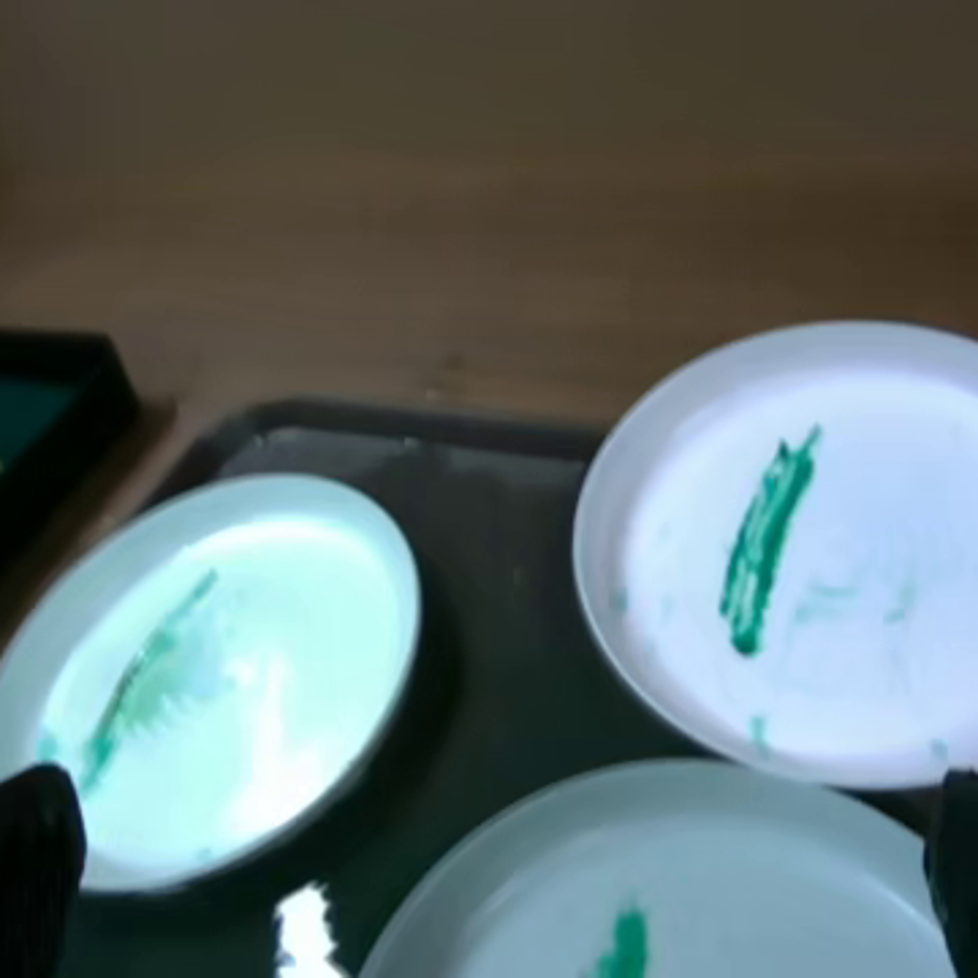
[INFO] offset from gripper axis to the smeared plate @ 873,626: Right by 124 millimetres / down by 96 millimetres
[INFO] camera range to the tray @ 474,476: 405 millimetres
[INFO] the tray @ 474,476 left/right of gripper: Left
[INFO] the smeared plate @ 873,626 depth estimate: 298 millimetres
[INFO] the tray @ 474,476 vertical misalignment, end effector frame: Down by 93 millimetres
